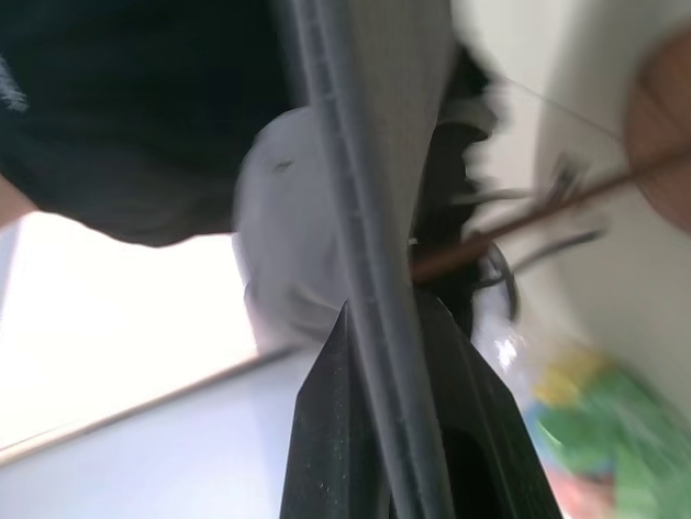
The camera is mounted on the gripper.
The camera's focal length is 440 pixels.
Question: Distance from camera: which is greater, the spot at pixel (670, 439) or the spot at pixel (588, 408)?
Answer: spot at pixel (588, 408)

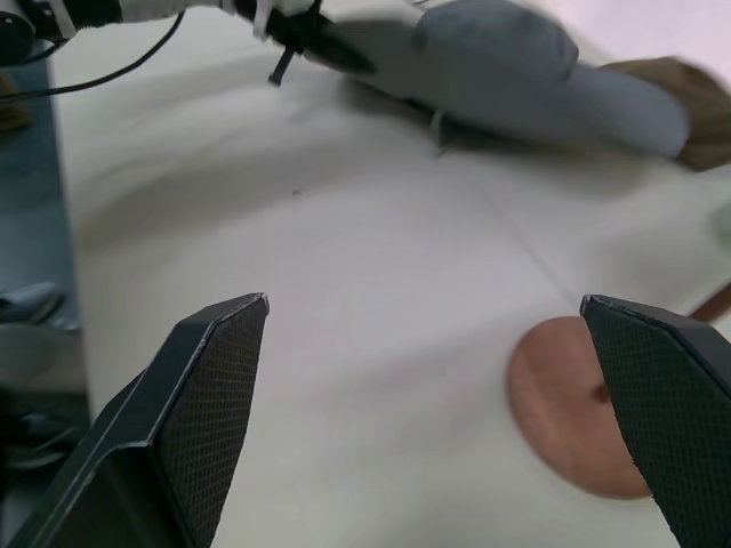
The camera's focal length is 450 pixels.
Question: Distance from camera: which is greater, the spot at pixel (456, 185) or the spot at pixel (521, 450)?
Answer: spot at pixel (456, 185)

